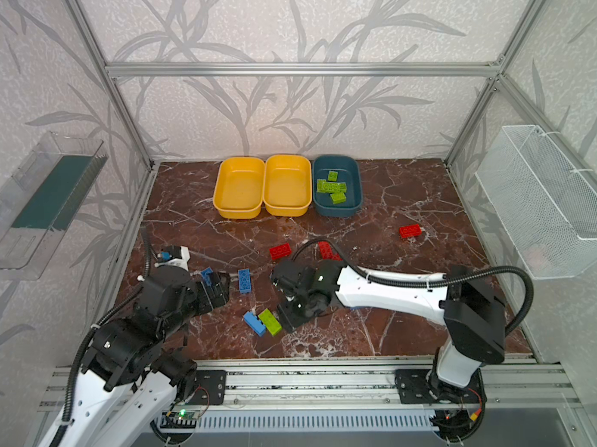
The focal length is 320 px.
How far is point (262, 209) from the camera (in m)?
1.07
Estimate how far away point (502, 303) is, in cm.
48.5
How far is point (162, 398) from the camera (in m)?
0.60
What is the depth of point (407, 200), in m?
1.12
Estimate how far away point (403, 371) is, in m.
0.77
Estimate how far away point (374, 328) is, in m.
0.84
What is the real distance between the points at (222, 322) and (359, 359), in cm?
37.1
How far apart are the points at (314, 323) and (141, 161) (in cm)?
87.5
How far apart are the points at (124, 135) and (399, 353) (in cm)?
108.8
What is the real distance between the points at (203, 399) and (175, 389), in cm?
13.7
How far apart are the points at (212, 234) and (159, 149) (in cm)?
43.4
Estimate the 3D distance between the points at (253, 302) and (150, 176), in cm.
66.9
